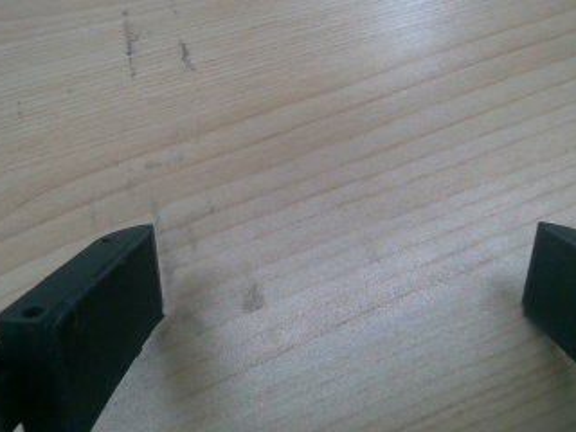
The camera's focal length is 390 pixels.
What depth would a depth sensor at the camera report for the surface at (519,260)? It's roughly 10.4 centimeters from the lens.
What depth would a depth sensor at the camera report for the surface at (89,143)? It's roughly 13.6 centimeters from the lens.
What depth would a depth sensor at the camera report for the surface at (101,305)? It's roughly 7.0 centimeters from the lens.
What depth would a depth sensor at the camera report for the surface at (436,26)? It's roughly 14.8 centimeters from the lens.
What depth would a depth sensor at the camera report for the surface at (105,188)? It's roughly 12.7 centimeters from the lens.
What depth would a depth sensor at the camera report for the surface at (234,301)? It's roughly 10.6 centimeters from the lens.
